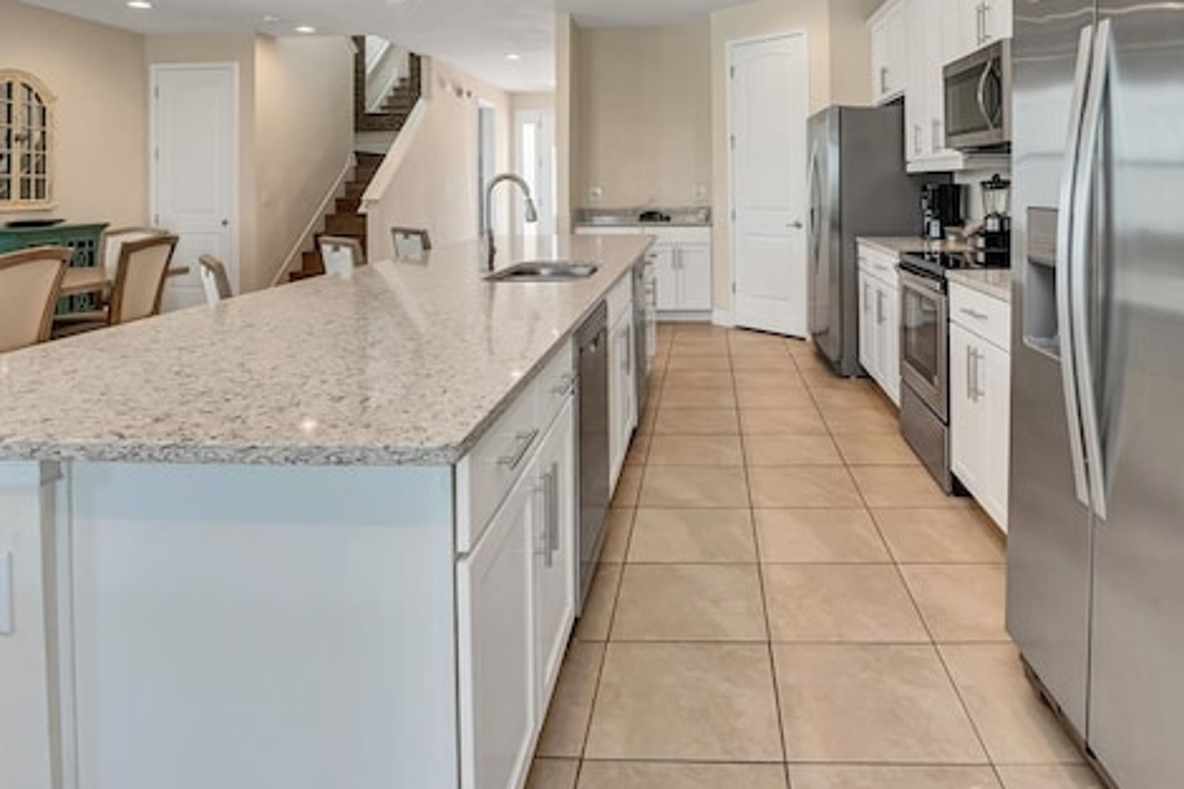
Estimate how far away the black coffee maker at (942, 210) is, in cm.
499.2
